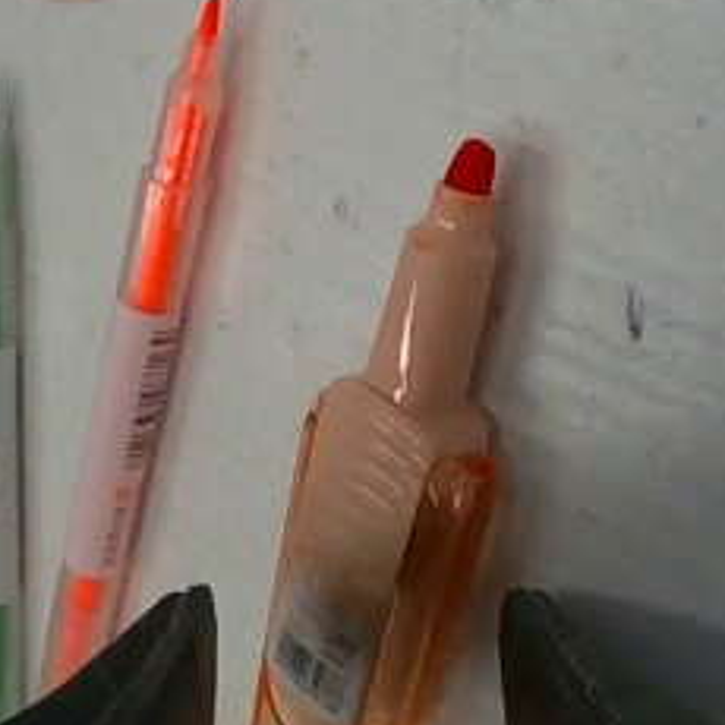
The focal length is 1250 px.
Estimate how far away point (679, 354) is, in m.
0.13
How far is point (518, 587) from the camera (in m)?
0.15
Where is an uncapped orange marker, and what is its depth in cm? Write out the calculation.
Position in the image: (376, 540)
Edges: (288, 519), (489, 558)
Apparent span = sqrt((489 - 288)^2 + (558 - 519)^2) = 205 px
Real span: about 2.4 cm
Distance = focal length * real span / apparent span = 1250 * 2.4 / 205 = 14.6 cm
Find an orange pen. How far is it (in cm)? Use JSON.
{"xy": [140, 351], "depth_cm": 18.0}
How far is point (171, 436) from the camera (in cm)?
19.0
